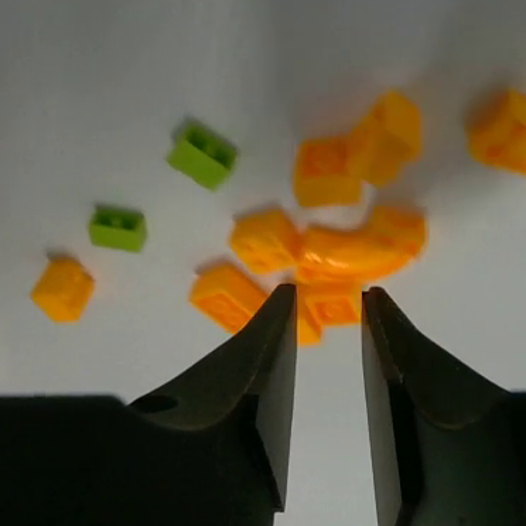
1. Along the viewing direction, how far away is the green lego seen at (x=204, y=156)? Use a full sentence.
The green lego seen at (x=204, y=156) has a depth from the camera of 0.147 meters.
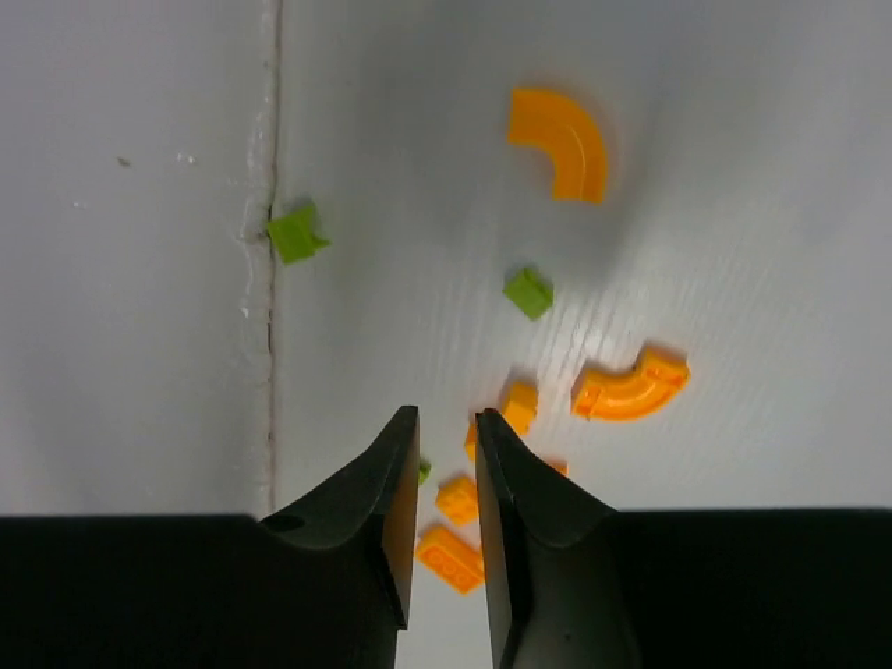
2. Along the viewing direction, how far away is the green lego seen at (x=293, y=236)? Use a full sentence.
The green lego seen at (x=293, y=236) has a depth from the camera of 0.192 meters.
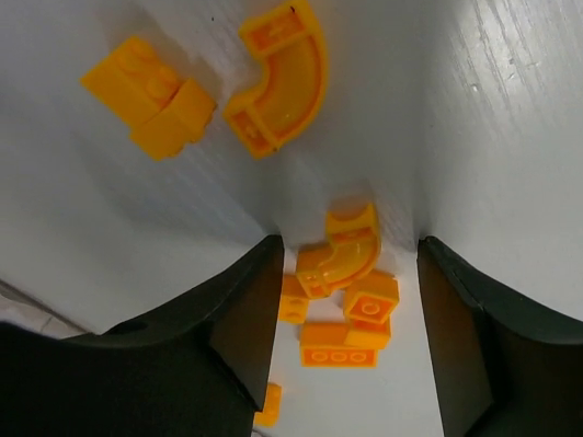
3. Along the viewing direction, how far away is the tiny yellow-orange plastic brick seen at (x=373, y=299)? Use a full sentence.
The tiny yellow-orange plastic brick seen at (x=373, y=299) has a depth from the camera of 0.154 meters.
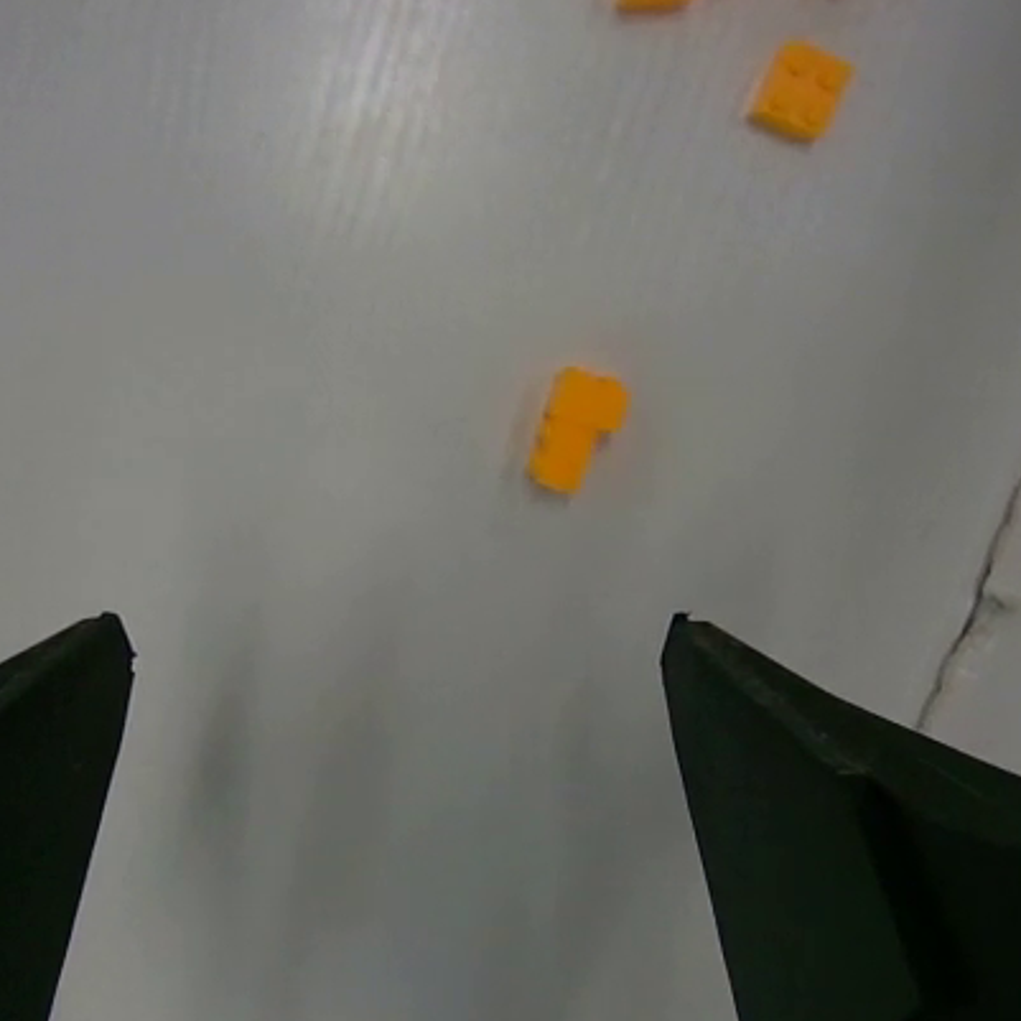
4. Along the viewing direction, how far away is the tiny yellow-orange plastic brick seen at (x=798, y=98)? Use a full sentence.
The tiny yellow-orange plastic brick seen at (x=798, y=98) has a depth from the camera of 0.217 meters.
